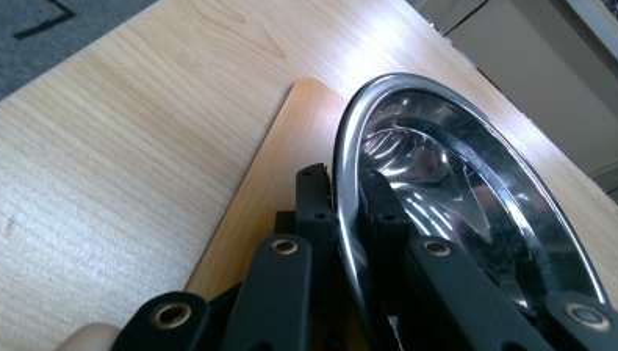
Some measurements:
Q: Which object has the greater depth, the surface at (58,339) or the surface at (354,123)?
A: surface at (354,123)
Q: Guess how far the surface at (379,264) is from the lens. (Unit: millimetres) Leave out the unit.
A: 80
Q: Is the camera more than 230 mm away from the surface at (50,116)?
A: No.
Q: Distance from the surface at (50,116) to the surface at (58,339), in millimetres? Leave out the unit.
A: 62
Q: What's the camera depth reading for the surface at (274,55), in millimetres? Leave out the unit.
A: 169
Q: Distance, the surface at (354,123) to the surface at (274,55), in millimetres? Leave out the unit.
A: 83
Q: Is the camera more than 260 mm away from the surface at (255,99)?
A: No.
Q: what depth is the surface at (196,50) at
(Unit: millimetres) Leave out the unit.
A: 142
